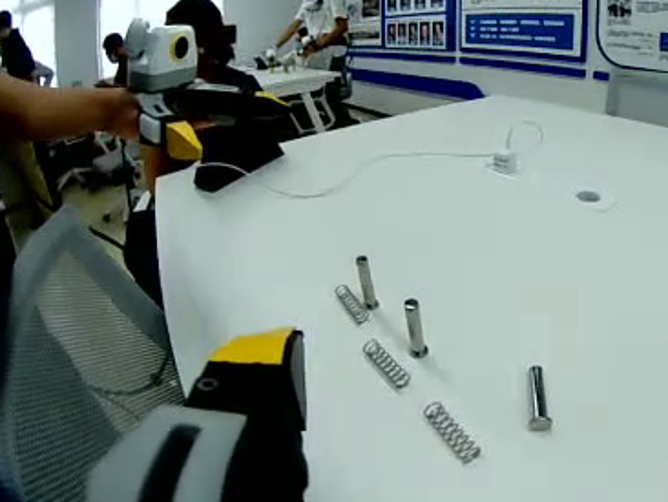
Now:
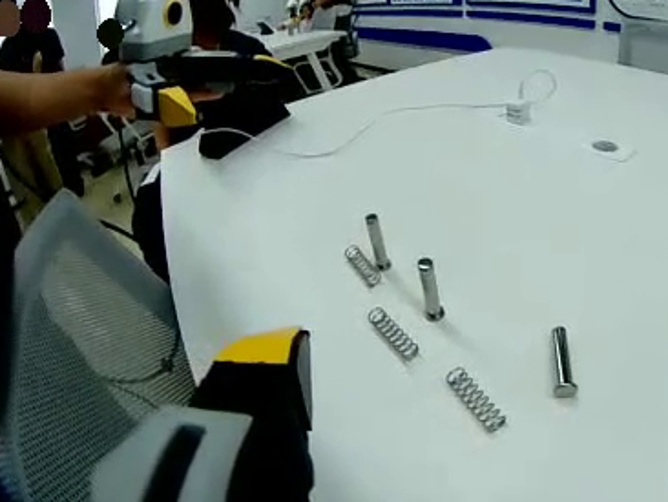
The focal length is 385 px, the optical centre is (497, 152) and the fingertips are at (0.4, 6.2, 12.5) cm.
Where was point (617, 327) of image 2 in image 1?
[593, 365]
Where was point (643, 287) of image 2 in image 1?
[620, 327]
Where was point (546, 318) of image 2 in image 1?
[523, 355]
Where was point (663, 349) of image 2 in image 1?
[641, 381]
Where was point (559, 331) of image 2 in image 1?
[535, 369]
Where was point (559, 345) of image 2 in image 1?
[535, 382]
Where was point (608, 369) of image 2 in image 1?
[583, 404]
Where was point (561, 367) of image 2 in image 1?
[536, 403]
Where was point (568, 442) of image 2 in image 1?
[544, 470]
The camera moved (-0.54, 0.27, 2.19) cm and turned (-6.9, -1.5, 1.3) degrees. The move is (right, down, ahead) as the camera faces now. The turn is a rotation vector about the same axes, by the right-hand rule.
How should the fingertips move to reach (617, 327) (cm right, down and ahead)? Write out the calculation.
Same point in image 1: (593, 365)
Lens distortion: too large to triangulate
Depth: about 27.6 cm
Right of the camera: about 9.6 cm
Down from the camera: about 14.1 cm
From the fingertips = (right, down, depth) - fingertips = (9.6, 14.1, 27.6) - (0.4, 6.2, 12.5) = (9.2, 7.9, 15.1) cm
Would the fingertips close on that exact spot? no
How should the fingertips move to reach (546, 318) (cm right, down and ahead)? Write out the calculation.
Same point in image 1: (523, 355)
Lens distortion: too large to triangulate
Depth: about 28.9 cm
Right of the camera: about 4.0 cm
Down from the camera: about 13.4 cm
From the fingertips = (right, down, depth) - fingertips = (4.0, 13.4, 28.9) - (0.4, 6.2, 12.5) = (3.6, 7.2, 16.4) cm
Would the fingertips close on that exact spot? no
